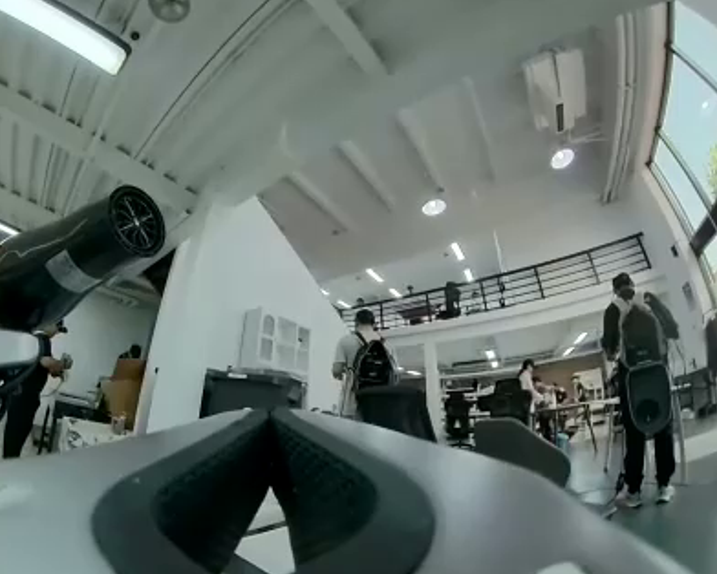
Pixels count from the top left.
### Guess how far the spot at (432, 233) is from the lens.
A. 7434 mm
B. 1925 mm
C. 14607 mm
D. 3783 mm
A. 7434 mm

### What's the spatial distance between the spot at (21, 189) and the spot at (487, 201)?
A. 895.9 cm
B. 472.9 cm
A. 895.9 cm

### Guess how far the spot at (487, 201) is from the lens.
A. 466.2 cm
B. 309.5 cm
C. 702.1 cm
C. 702.1 cm

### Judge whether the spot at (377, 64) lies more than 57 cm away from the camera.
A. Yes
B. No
A. Yes

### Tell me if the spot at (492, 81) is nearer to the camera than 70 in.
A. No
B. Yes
A. No

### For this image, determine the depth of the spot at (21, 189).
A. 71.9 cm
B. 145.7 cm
B. 145.7 cm

